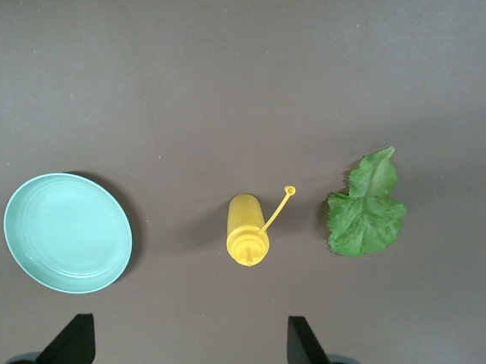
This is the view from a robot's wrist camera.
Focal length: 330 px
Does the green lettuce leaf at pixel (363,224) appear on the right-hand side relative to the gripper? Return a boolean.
true

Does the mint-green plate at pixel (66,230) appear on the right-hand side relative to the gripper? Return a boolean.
false

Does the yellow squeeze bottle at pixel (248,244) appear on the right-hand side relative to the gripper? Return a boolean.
true

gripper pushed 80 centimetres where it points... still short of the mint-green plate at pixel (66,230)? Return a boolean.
false

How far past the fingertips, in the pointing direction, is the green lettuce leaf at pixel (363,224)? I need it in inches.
Around 12.8 inches forward.

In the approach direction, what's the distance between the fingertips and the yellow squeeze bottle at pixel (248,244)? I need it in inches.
7.6 inches ahead.

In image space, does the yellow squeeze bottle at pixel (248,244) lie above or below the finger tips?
In the photo, the yellow squeeze bottle at pixel (248,244) is above the finger tips.

